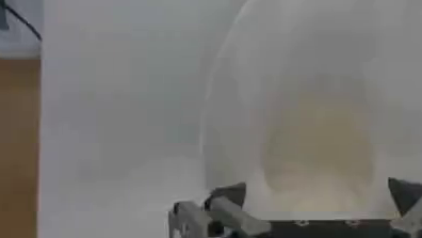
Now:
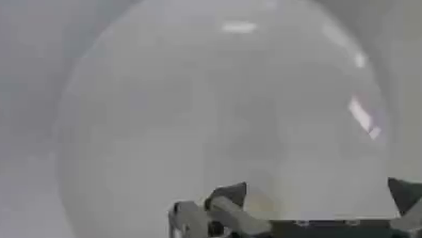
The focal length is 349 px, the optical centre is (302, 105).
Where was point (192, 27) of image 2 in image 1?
out of view
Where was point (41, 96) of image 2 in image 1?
[181, 79]
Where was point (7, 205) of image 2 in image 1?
[150, 213]
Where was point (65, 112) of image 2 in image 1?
[212, 98]
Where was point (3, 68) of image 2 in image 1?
[140, 46]
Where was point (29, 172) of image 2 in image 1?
[171, 173]
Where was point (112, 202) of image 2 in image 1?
[266, 211]
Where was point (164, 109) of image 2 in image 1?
[324, 92]
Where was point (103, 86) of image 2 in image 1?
[254, 64]
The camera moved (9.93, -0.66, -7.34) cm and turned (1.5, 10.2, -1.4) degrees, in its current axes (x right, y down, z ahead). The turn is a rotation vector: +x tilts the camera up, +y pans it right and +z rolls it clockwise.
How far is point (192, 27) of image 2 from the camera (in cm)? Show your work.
Match in image 1: out of view, so can't triangulate
Depth by eye ≈ 31.9 cm
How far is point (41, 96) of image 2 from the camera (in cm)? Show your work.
Match in image 1: (181, 79)
Lens distortion: too large to triangulate
Depth by eye ≈ 29.1 cm
